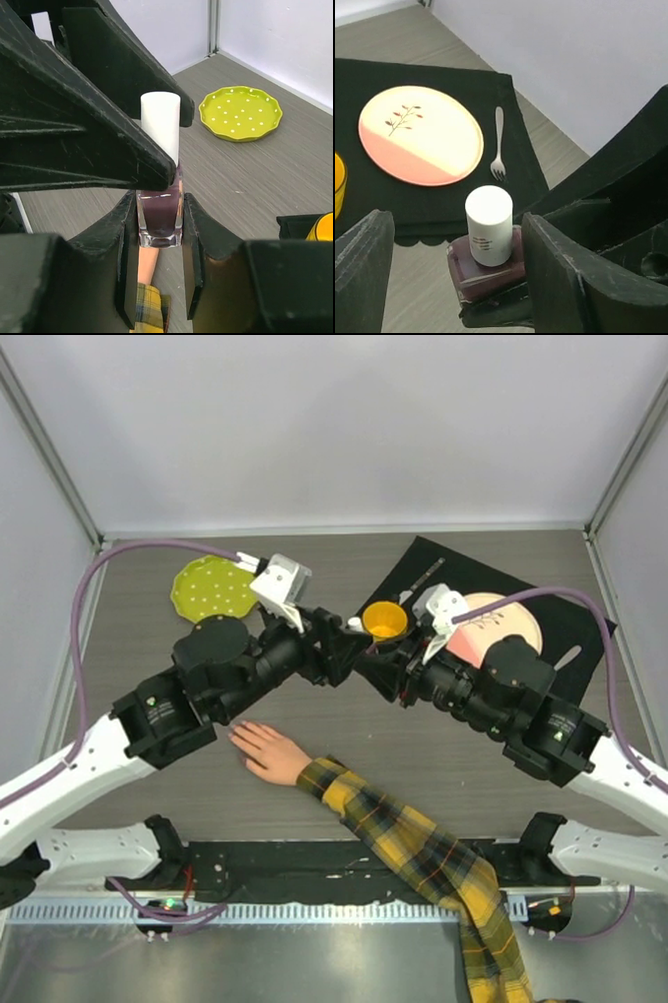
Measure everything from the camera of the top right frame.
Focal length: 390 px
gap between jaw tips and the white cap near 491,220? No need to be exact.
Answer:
3 centimetres.
